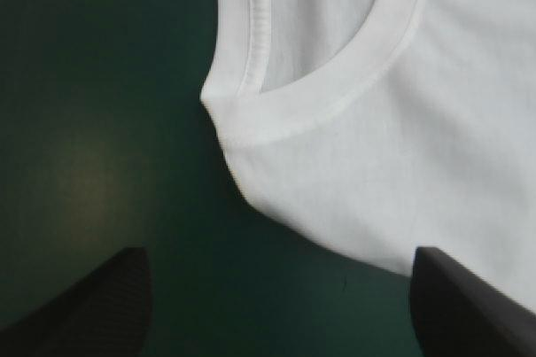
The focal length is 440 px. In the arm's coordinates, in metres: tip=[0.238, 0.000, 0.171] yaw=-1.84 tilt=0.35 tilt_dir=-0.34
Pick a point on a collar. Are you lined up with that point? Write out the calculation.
Collar: pixel (337, 88)
Going straight down, the gripper lands at: (278, 223)
Error right in the picture ≈ 0.031 m
Error up in the picture ≈ 0.067 m
Picture right, in the arm's axes = (cos(yaw), sin(yaw)) = (cos(-1.84), sin(-1.84)) = (-0.266, -0.964)
Picture up, in the arm's axes = (-sin(yaw), cos(yaw)) = (0.964, -0.266)
Move = error right · picture right + error up · picture up = 0.031 · (-0.266, -0.964) + 0.067 · (0.964, -0.266) = (0.056, -0.048) m
New position = tip + move = (0.238, 0.000) + (0.056, -0.048) = (0.294, -0.048) m
Length of the move = √(0.056² + (-0.048)²) = 0.074 m
Lined up (within 0.02 m)? 0.074 ≥ 0.02, so no
